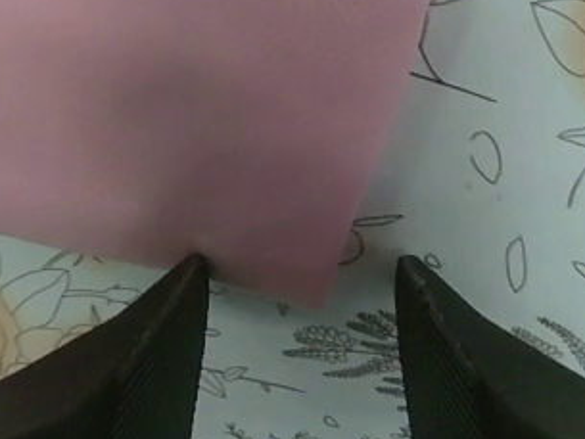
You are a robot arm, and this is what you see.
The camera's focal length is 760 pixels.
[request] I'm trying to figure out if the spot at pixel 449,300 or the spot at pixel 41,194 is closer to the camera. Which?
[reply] the spot at pixel 449,300
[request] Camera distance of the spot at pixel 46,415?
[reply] 76 millimeters
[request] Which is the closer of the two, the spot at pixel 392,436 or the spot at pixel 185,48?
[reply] the spot at pixel 185,48
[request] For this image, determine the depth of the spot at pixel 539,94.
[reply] 129 millimeters
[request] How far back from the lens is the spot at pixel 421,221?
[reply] 145 millimeters
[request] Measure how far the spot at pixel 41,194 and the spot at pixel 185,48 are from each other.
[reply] 43 millimeters
